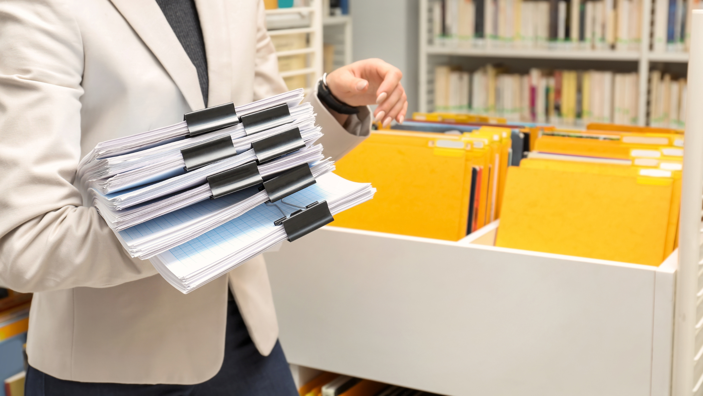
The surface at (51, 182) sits 3.9 ft from the camera.
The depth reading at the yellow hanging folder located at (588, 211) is 5.7 ft.
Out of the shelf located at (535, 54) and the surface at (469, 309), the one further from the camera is the shelf located at (535, 54).
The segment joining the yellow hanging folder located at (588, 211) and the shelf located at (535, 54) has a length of 6.2 ft.
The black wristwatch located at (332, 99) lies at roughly 4.7 ft from the camera.
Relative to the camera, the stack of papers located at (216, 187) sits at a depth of 3.9 ft.
